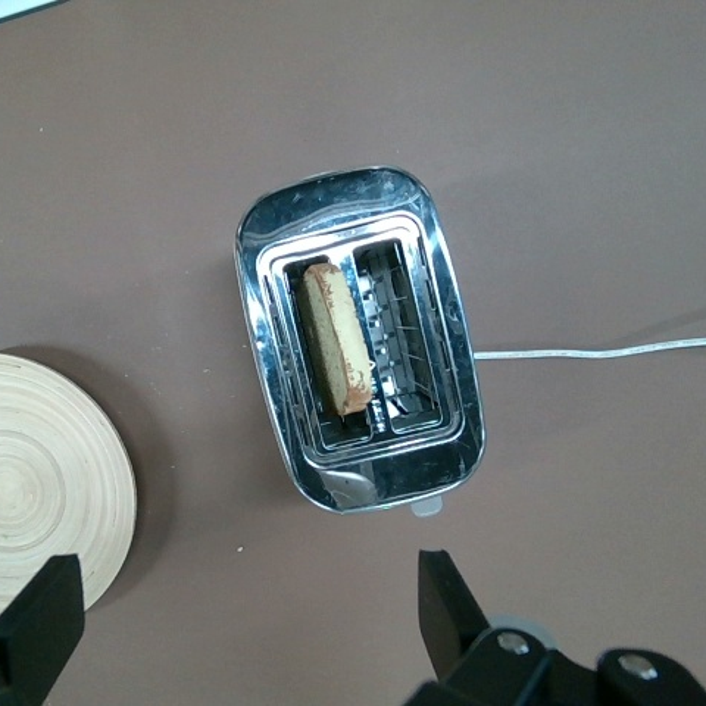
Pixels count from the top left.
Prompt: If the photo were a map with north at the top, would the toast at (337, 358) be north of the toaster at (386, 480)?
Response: Yes.

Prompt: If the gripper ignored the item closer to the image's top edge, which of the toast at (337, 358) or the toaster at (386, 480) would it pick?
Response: The toaster.

